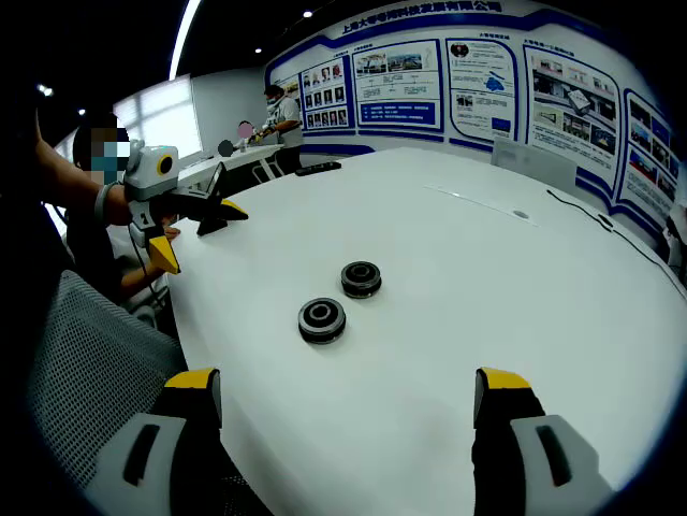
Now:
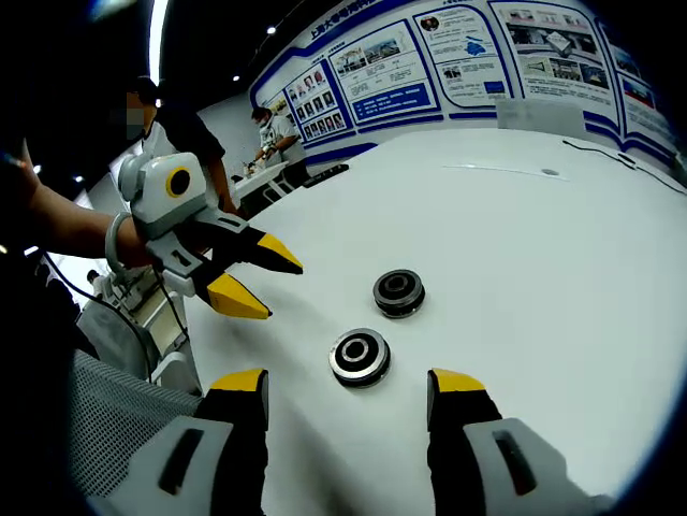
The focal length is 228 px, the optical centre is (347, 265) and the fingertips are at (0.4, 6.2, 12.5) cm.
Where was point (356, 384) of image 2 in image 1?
[315, 338]
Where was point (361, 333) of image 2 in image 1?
[327, 301]
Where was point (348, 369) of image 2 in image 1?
[311, 325]
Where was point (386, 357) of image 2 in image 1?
[342, 323]
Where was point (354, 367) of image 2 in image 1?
[317, 324]
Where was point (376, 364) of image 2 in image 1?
[334, 325]
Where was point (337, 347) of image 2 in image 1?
[306, 307]
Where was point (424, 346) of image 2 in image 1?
[377, 323]
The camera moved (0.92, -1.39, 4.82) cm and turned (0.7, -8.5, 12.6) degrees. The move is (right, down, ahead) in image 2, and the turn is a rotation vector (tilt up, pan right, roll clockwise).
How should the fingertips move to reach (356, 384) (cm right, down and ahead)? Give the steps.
Same point in image 1: (315, 338)
Lens distortion: too large to triangulate
Estimated depth ≈ 13.9 cm
Right of the camera ≈ 0.6 cm
Down from the camera ≈ 8.0 cm
Offset = (right, down, depth) - fingertips = (0.6, 8.0, 13.9) - (0.4, 6.2, 12.5) = (0.2, 1.8, 1.4) cm
Would closing now pinch that exact spot? no
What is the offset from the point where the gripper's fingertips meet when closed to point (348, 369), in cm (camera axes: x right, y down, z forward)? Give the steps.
Same point in image 1: (311, 325)
Lens distortion: too large to triangulate
Estimated depth ≈ 13.9 cm
Right of the camera ≈ 0.0 cm
Down from the camera ≈ 6.8 cm
Offset = (right, down, depth) - fingertips = (0.0, 6.8, 13.9) - (0.4, 6.2, 12.5) = (-0.4, 0.6, 1.4) cm
Would closing now pinch that exact spot? maybe
